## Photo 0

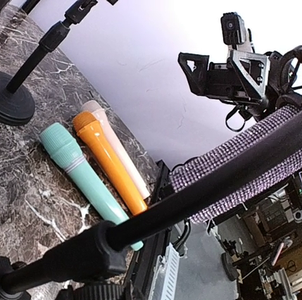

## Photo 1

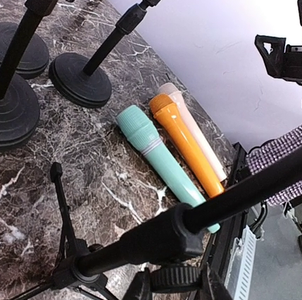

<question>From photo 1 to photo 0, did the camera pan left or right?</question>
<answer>Right.</answer>
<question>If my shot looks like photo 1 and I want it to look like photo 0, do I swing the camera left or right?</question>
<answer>Right.</answer>
